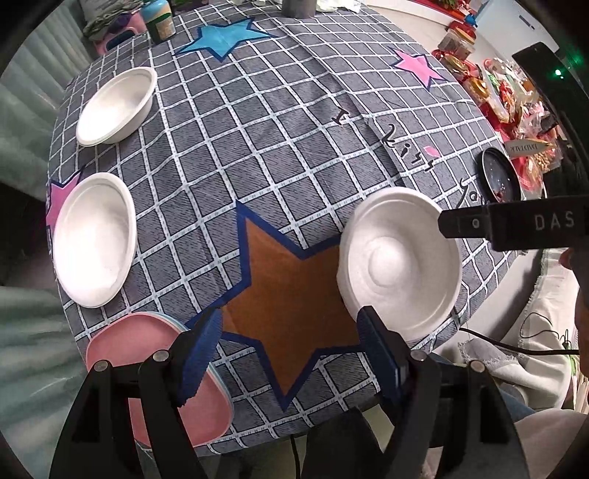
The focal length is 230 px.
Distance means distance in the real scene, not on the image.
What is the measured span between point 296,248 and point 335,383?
14.3 centimetres

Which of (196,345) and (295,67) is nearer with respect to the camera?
(196,345)

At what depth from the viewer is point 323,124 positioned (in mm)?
221

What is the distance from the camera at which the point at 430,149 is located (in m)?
0.234

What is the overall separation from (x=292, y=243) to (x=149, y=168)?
17.8 cm

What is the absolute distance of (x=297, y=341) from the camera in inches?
7.86

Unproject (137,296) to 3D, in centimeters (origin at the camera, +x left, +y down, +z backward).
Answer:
(15.9, 4.9, -19.1)

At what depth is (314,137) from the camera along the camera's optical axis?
0.219m

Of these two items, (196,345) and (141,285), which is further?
(141,285)

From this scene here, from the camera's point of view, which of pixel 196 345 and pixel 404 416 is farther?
pixel 196 345

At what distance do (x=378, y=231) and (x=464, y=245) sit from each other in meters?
0.138

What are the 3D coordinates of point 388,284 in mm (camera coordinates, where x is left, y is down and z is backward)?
(-94, 34, -203)

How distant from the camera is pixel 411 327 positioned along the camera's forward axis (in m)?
0.165

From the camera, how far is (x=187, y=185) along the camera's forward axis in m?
0.204

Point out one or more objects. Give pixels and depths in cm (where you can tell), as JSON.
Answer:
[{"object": "jar", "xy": [159, 20]}, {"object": "white bowl", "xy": [401, 254], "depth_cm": 20.9}]

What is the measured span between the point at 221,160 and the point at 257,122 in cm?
6.0

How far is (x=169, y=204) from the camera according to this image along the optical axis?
0.202 m

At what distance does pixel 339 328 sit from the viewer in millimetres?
204
